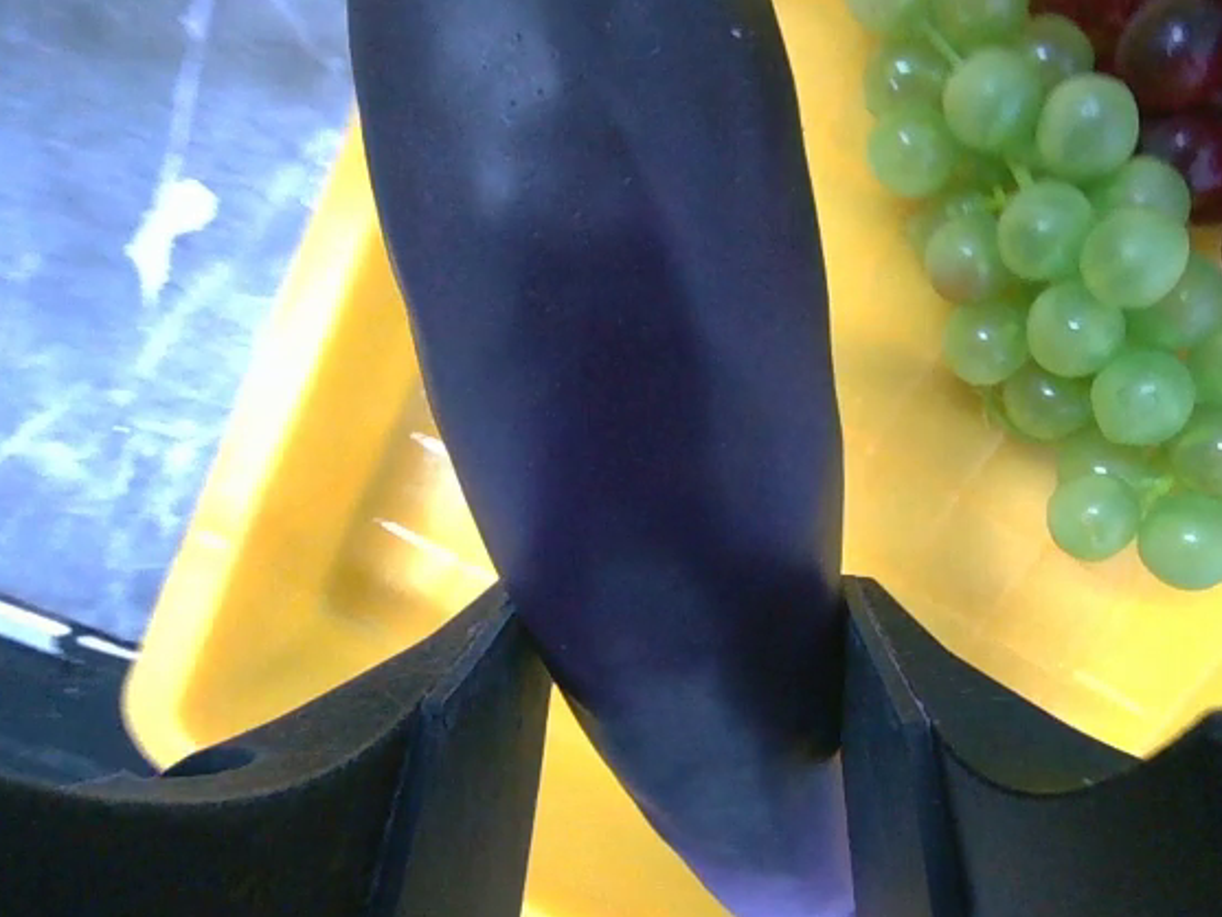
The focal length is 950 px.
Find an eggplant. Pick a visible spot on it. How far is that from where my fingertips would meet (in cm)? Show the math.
Where the fingertips would meet: at (702, 593), depth ≈ 14.9 cm
Eggplant: at (569, 73), depth ≈ 7.3 cm
Ahead = object depth - fingertip depth = 7.3 - 14.9 = -7.6 cm
Right of the fingertips ≈ -0.7 cm
Down from the fingertips ≈ -5.0 cm
Straight-line distance = √(ahead² + right² + down²) = √((-7.6)² + (-0.7)² + (-5.0)²) = 9.1 cm
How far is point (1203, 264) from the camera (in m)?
0.175
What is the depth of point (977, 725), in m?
0.083
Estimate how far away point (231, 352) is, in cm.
24.4
